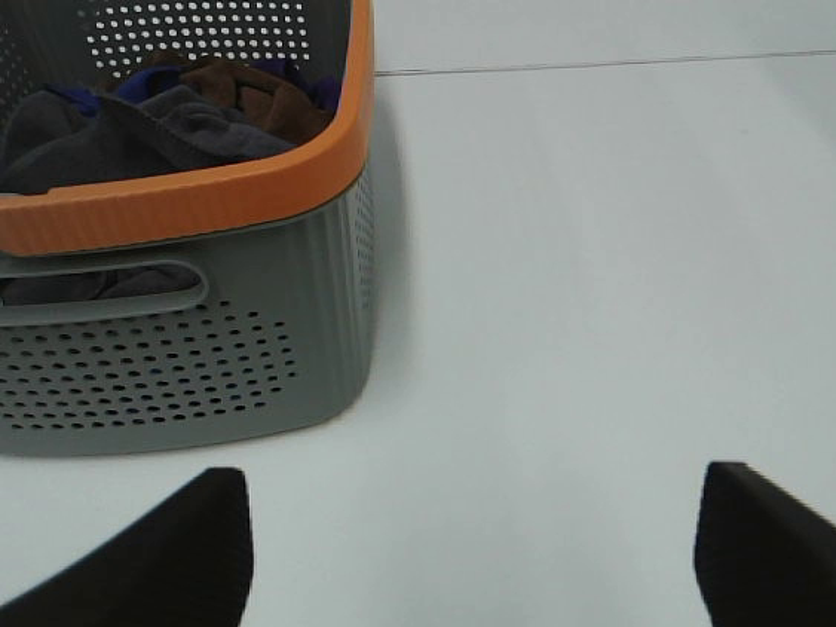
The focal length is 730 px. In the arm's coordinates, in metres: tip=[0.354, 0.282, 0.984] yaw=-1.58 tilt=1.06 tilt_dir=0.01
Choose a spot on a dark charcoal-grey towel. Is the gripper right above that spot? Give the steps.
Dark charcoal-grey towel: at (141, 127)
Going straight down, the gripper lands: below the image
Gap right in the image ≈ -0.184 m
Gap up in the image ≈ 0.295 m
Image right, in the arm's axes = (cos(yaw), sin(yaw)) = (cos(-1.58), sin(-1.58)) = (-0.009, -1.000)
Image up, in the arm's axes = (-sin(yaw), cos(yaw)) = (1.000, -0.009)
Move = gap right × image right + gap up × image up = -0.184 × (-0.009, -1.000) + 0.295 × (1.000, -0.009) = (0.297, 0.181) m
Target = tip + move = (0.354, 0.282) + (0.297, 0.181) = (0.651, 0.463) m
Length of the move = √(0.297² + 0.181²) = 0.348 m
Lined up (within 0.02 m)? 0.348 ≥ 0.02, so no
